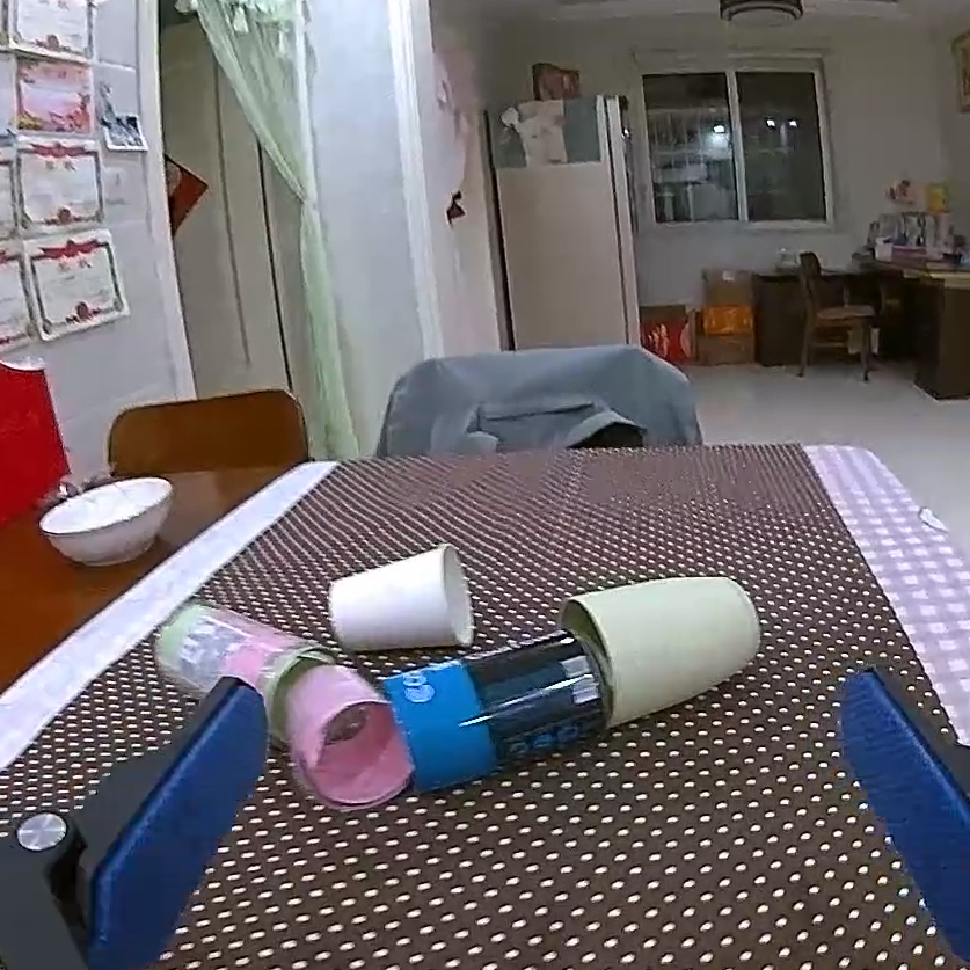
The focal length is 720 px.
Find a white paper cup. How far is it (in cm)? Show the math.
Pixel: (402, 597)
Endpoints: (395, 561), (403, 649)
Span in pixels = √((403 − 395)² + (649 − 561)²) = 88 px
Physical span ≈ 6.1 cm
Depth = focal length × physical span ÷ span in pixels = 720 × 6.1 ÷ 88 = 49.9 cm
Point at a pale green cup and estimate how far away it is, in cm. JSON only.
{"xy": [679, 647], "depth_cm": 37.8}
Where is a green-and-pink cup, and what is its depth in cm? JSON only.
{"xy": [292, 701], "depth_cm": 36.3}
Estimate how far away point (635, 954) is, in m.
0.25
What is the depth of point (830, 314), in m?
4.26
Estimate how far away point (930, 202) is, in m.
4.37
